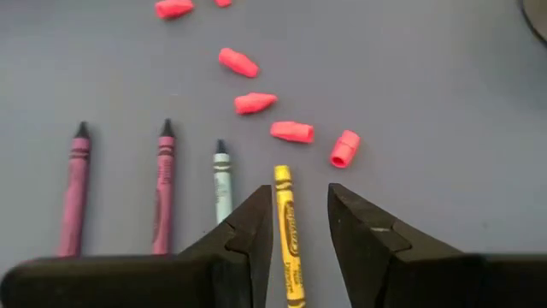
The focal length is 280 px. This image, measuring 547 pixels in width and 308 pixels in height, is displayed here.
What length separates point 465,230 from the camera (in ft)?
0.501

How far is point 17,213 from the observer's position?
6.26 inches

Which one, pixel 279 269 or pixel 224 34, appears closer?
pixel 279 269

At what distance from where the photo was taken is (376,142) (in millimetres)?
170

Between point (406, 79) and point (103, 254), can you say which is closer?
point (103, 254)

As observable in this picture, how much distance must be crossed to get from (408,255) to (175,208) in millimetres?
132

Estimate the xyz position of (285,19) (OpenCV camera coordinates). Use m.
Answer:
(0.011, -0.098, 0.203)

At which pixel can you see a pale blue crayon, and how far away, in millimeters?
(221,181), 158 millimeters

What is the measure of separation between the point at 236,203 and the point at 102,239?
7.6cm

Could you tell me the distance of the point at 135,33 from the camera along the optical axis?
7.87 inches

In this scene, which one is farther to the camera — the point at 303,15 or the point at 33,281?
the point at 303,15

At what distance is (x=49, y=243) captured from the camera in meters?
0.153

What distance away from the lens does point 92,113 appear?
179 mm

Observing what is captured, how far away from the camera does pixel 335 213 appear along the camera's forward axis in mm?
91

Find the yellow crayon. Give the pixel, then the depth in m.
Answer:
(287, 233), 0.149 m

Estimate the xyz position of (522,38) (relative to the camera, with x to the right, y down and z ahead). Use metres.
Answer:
(0.179, -0.081, 0.195)

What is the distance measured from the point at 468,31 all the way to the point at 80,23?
11.15 inches

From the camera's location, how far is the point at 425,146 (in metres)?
0.169

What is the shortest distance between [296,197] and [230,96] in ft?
0.255
